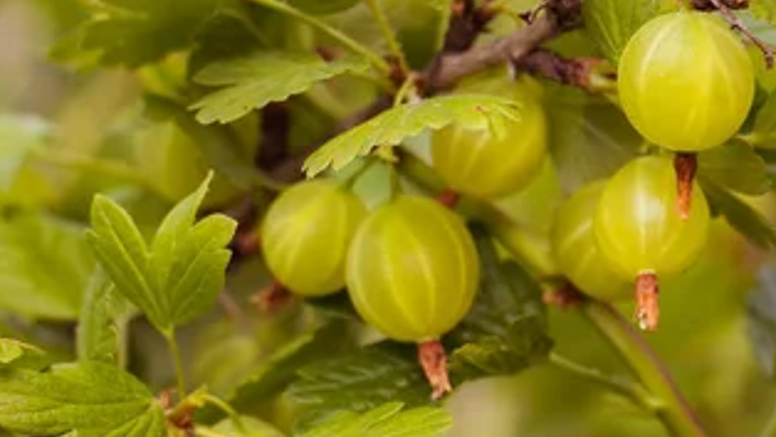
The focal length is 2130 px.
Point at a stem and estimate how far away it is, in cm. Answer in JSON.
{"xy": [675, 418], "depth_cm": 28.1}
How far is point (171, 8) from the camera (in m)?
0.277
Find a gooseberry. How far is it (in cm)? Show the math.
Position in the image: (413, 277)
Edge pixels: (401, 196), (436, 396)
Size in pixels = √((436 - 401)² + (396 - 196)²) = 203 px
True size ≈ 2.4 cm
Depth = focal length × true size / size in pixels = 2130 × 2.4 / 203 = 25.2 cm
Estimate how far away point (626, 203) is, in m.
0.249
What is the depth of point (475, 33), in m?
0.272
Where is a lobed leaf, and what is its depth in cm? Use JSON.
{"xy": [82, 428], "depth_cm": 24.3}
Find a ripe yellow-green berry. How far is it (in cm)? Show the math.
Position in the image: (685, 82)
Edge pixels: (663, 16), (708, 146)
Size in pixels = √((708 - 663)² + (146 - 16)²) = 138 px
True size ≈ 1.5 cm
Depth = focal length × true size / size in pixels = 2130 × 1.5 / 138 = 23.2 cm
